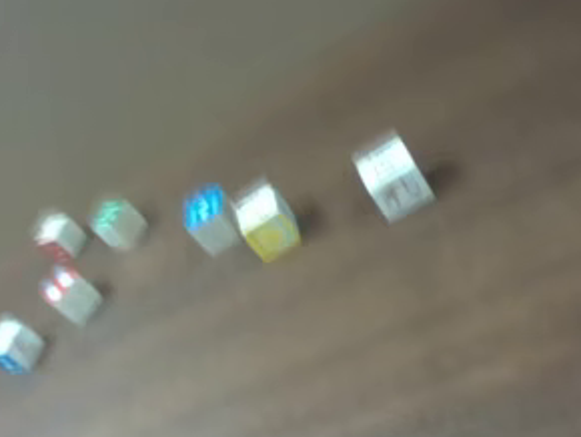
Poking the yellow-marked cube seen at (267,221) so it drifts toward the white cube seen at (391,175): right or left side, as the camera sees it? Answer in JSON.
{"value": "left"}

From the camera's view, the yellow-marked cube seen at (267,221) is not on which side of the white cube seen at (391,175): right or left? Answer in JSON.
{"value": "right"}

